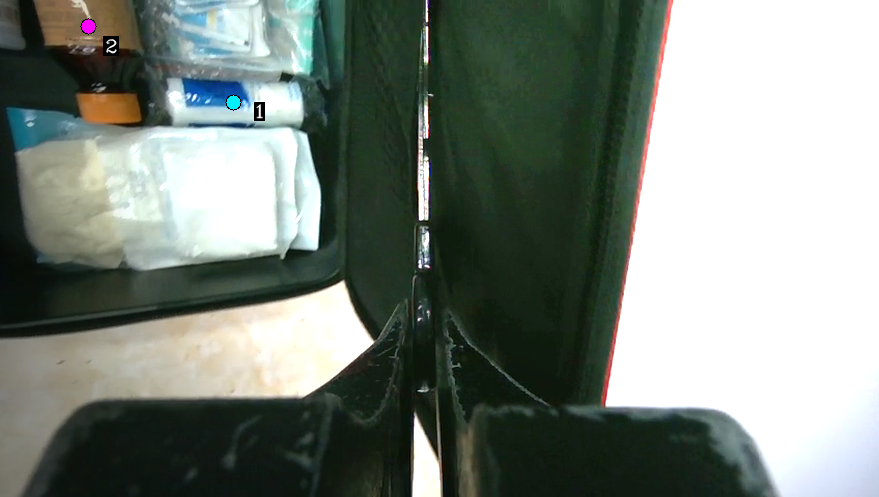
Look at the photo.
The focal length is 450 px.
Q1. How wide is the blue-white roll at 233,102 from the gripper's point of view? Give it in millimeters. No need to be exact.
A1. 28 mm

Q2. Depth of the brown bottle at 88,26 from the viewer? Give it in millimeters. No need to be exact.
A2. 231 mm

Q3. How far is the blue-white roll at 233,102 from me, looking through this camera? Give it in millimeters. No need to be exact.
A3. 283 mm

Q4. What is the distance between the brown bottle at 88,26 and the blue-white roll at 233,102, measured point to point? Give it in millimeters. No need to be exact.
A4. 77 mm

